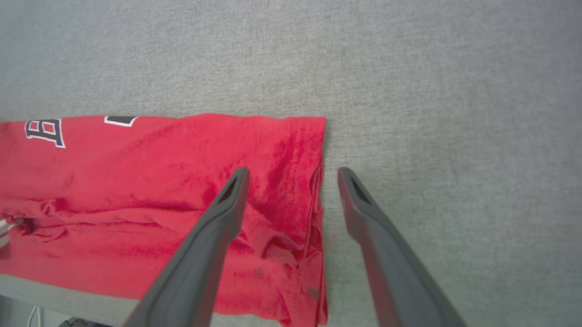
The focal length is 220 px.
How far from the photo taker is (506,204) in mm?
120

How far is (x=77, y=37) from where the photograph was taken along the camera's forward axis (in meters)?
0.231

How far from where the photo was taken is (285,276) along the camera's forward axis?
0.135 m

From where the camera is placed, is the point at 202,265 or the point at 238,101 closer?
the point at 202,265

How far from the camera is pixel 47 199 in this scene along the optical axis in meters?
0.183

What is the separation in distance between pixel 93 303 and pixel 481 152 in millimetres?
303

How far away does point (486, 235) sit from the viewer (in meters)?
0.121

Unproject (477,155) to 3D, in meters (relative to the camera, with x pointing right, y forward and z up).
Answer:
(0.109, 0.127, 0.004)

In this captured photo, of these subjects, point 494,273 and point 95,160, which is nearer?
point 494,273

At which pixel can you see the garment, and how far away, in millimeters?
(137, 191), 161 millimeters

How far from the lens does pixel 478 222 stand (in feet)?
0.402

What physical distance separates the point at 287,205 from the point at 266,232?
0.021 m

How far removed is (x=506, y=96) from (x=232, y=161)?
0.568 feet

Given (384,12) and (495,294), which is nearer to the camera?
(495,294)

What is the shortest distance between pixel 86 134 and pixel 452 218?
27.8 centimetres

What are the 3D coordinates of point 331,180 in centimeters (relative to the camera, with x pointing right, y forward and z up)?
(2.7, 14.3, -1.2)

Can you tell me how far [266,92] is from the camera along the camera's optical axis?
0.528 ft

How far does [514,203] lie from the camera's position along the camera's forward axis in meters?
0.119
